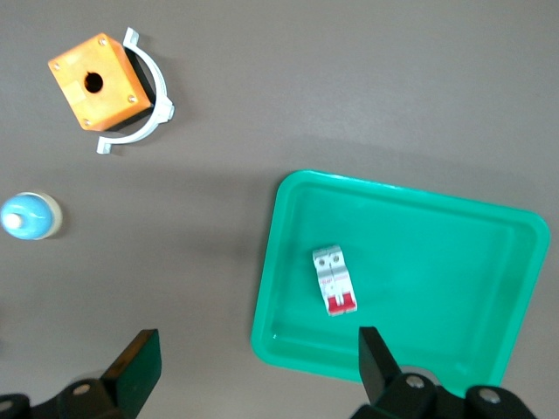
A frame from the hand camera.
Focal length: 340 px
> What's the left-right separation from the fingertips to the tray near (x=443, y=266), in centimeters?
22.4 right
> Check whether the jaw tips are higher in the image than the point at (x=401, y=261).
no
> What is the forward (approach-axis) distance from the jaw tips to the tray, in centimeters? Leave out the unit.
26.9
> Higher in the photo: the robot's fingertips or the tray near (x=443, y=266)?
the tray near (x=443, y=266)
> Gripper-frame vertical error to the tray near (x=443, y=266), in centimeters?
4.5 down
